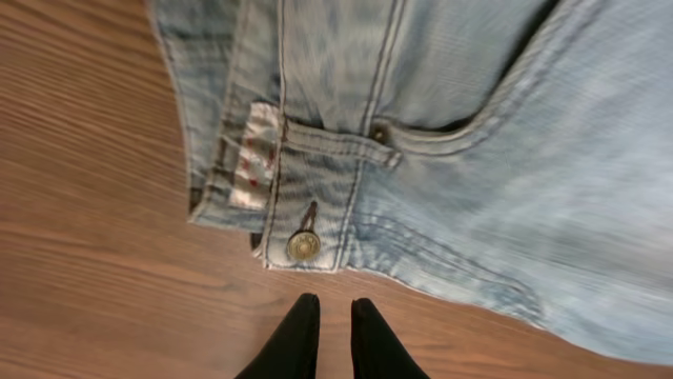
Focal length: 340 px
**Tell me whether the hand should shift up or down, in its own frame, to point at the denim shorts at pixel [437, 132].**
It's up in the gripper's frame.

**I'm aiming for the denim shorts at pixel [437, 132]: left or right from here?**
I'd say right.

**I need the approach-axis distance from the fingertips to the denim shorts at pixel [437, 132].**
10.2 cm from the fingertips.

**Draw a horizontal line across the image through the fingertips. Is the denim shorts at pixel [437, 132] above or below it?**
The denim shorts at pixel [437, 132] appears above the fingertips in the image.

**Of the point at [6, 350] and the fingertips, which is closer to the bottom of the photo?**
The point at [6, 350] is nearer the bottom of the photo than the fingertips.

